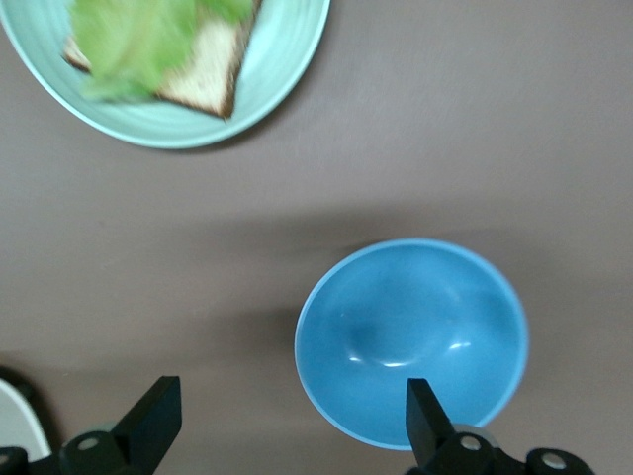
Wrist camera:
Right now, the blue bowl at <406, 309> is twelve centimetres from the gripper tips.
